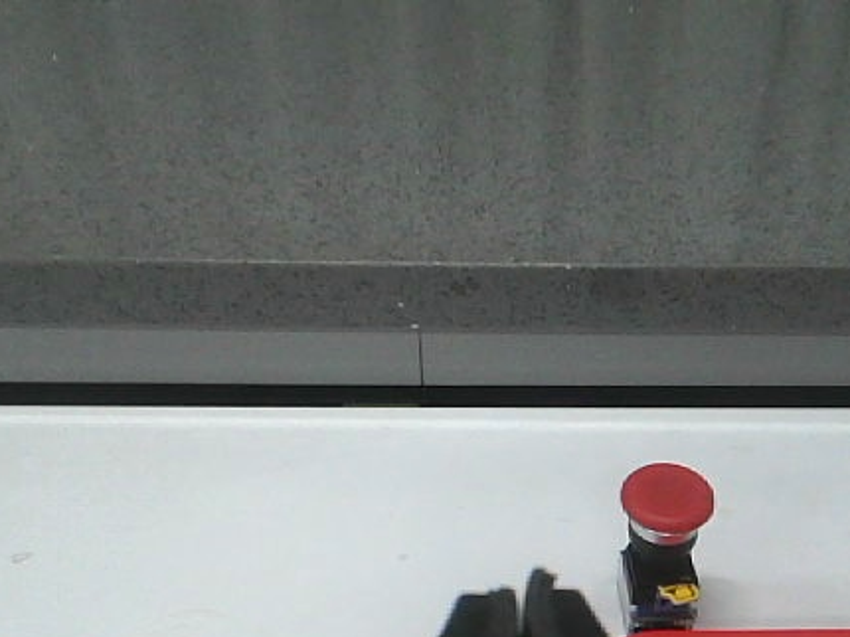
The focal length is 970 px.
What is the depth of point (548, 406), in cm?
56.7
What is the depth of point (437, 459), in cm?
52.0
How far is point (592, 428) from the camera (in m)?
0.54
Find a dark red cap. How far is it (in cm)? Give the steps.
Pixel: (667, 495)
Opposite edges: (621, 498), (712, 498)
Size in the image = 712 - 621 = 91 px
Actual size: about 3.7 cm
Distance = focal length * actual size / size in the image = 970 * 3.7 / 91 = 39.4 cm
